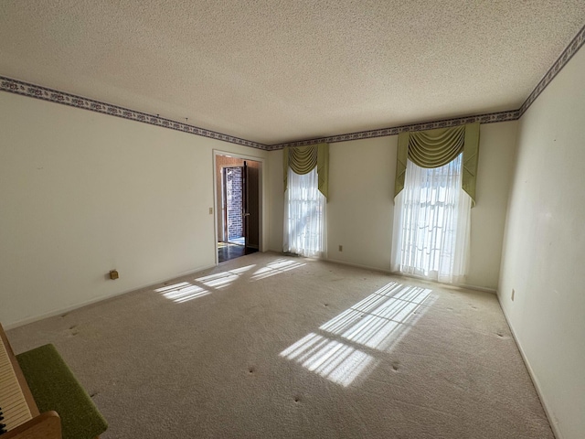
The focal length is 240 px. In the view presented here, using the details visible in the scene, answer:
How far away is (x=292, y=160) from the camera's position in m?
4.83

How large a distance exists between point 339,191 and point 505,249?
2.45 metres

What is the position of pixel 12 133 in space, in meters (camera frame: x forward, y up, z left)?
(2.26, 0.81, 2.65)

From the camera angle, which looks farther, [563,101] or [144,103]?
[144,103]

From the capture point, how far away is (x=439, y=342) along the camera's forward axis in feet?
7.09

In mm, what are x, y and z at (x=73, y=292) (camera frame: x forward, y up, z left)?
(2711, -824, 2481)

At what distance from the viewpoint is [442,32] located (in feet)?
5.08

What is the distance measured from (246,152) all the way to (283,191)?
43.4 inches

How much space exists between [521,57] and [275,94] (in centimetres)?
204

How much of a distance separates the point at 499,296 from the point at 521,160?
1670 mm

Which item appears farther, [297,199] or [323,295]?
[297,199]

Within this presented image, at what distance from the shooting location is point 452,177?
335cm

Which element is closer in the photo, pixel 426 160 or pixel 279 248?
pixel 426 160

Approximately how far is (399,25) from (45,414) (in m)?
2.35

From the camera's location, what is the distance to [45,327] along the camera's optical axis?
234cm

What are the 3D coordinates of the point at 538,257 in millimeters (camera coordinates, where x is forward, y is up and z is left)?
(1883, -299, -1939)

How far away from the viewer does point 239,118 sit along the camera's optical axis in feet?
10.9

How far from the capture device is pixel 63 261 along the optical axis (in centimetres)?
262

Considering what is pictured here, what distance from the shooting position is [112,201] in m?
2.96

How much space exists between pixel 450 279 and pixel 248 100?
364cm

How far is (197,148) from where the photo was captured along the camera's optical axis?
389cm

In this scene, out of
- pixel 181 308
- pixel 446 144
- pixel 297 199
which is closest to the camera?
pixel 181 308

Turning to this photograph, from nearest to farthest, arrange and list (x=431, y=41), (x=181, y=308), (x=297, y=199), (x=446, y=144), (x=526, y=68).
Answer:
(x=431, y=41), (x=526, y=68), (x=181, y=308), (x=446, y=144), (x=297, y=199)
